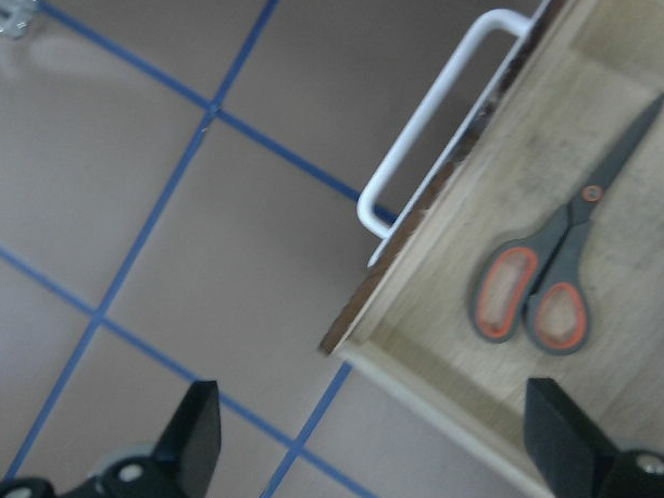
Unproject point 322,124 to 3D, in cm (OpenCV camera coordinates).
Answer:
(-0.9, -12.0, 48.4)

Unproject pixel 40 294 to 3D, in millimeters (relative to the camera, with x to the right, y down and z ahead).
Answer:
(-300, 46, 517)

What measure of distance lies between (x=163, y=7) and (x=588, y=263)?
0.458 meters

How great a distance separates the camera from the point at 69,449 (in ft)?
1.676

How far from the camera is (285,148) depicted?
488 millimetres

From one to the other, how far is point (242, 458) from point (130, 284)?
0.670 ft

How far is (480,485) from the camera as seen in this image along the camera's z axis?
18.22 inches

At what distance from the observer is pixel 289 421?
0.484 m

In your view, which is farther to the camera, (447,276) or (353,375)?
(353,375)

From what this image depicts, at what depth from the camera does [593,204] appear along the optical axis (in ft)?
1.100

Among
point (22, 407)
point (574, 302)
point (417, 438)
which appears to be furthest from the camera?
point (22, 407)

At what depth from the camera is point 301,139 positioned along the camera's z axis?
48.7cm

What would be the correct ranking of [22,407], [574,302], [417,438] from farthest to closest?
[22,407] → [417,438] → [574,302]

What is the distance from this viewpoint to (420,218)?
1.025 ft

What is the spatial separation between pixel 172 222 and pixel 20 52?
247 millimetres

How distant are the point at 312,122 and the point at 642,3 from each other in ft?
0.907

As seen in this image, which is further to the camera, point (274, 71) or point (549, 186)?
point (274, 71)

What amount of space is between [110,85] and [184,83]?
79 millimetres

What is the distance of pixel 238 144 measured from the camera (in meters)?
0.494

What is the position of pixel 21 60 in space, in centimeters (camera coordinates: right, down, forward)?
(-32.6, -19.8, 52.3)

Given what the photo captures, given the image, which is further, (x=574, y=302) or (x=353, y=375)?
(x=353, y=375)

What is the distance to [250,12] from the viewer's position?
49.3 centimetres

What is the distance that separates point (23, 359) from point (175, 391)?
167 mm
